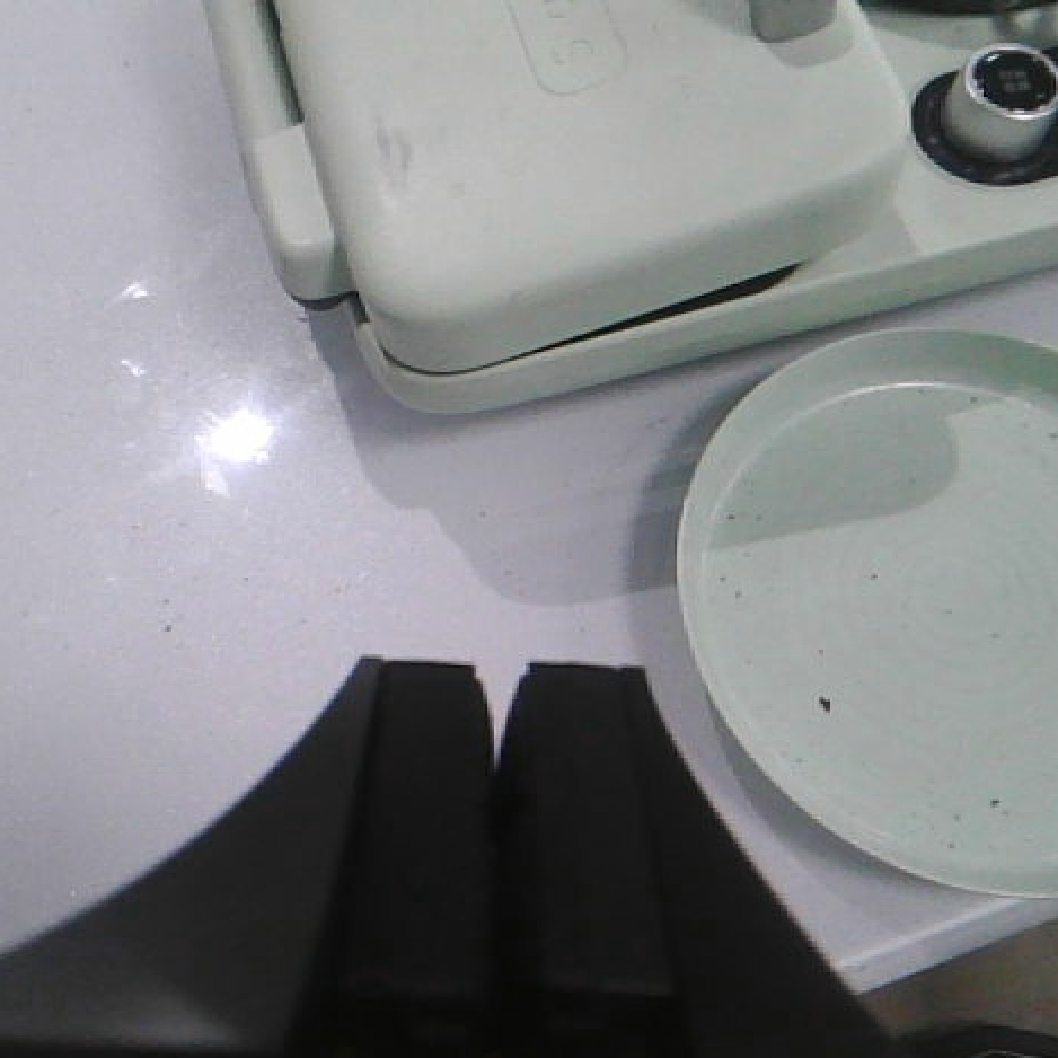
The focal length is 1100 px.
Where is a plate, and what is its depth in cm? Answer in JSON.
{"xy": [948, 547], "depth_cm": 36.8}
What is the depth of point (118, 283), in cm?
42.0
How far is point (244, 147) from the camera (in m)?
0.350
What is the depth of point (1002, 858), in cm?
32.7
